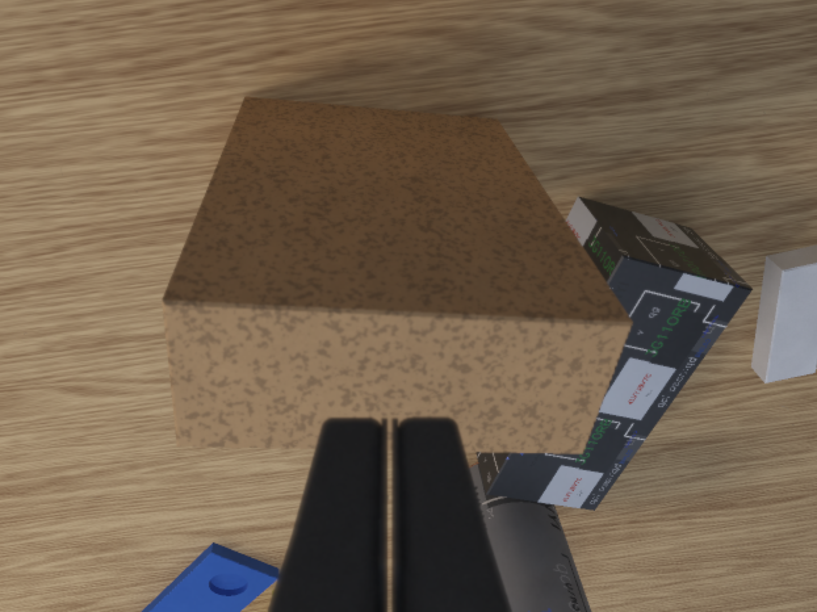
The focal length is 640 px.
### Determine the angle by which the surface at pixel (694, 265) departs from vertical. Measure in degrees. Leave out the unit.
0

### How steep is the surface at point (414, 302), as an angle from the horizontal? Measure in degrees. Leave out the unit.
90

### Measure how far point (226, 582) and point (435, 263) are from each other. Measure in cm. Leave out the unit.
39

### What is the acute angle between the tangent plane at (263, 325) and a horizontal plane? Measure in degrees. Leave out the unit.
0

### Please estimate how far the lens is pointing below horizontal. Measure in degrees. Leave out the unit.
55

